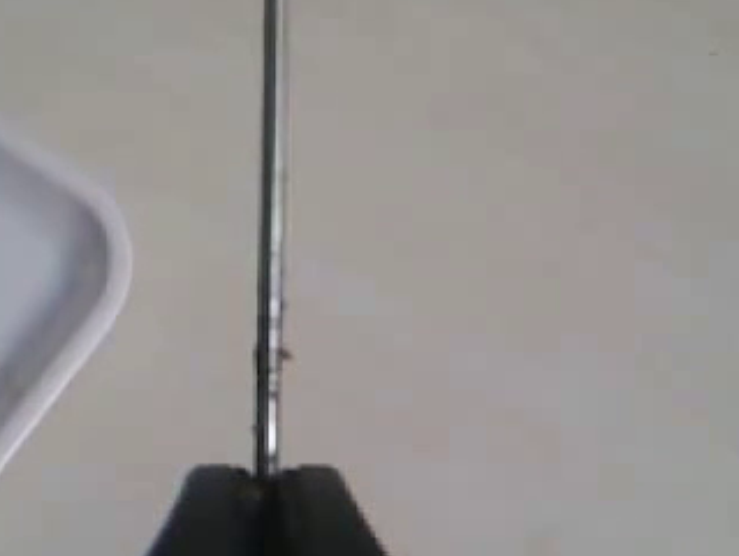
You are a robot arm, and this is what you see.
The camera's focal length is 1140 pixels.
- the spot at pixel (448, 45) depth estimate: 34.0 cm.
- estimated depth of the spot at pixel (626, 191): 32.7 cm.
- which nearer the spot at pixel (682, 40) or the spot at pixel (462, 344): The spot at pixel (462, 344).
